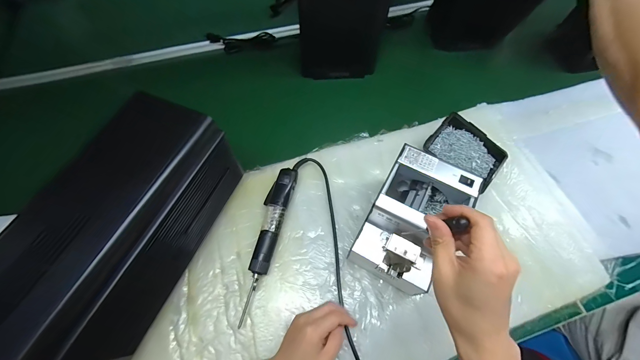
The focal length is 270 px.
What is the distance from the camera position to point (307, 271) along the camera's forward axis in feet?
1.541

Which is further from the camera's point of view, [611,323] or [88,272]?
[611,323]

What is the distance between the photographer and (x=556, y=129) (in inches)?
24.53

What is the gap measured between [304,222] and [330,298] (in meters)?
0.139

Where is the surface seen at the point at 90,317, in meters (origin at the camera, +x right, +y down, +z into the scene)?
(-0.251, 0.151, 0.295)

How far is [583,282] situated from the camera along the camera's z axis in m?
0.470

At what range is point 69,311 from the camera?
0.279 m

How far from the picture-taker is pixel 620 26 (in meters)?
0.391

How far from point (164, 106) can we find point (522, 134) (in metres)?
0.737

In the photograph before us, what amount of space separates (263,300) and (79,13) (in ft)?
3.981

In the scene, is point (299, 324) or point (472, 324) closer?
point (472, 324)

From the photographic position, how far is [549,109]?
25.32 inches

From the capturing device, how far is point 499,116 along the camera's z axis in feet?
2.081

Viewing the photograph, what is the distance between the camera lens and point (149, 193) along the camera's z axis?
33.0 centimetres

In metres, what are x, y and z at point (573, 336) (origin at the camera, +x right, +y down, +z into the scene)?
(0.634, 0.390, 0.675)

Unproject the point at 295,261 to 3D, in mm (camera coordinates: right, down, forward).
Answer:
(-43, 143, 474)

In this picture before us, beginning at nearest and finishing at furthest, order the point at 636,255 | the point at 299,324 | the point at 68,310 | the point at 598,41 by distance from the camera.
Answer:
the point at 68,310 → the point at 299,324 → the point at 598,41 → the point at 636,255

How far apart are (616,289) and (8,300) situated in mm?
867

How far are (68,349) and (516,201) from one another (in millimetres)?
715

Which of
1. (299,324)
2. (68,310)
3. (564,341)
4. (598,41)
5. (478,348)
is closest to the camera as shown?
(478,348)

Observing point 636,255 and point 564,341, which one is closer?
point 636,255

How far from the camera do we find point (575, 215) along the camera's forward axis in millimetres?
533

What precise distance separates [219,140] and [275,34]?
0.494 metres
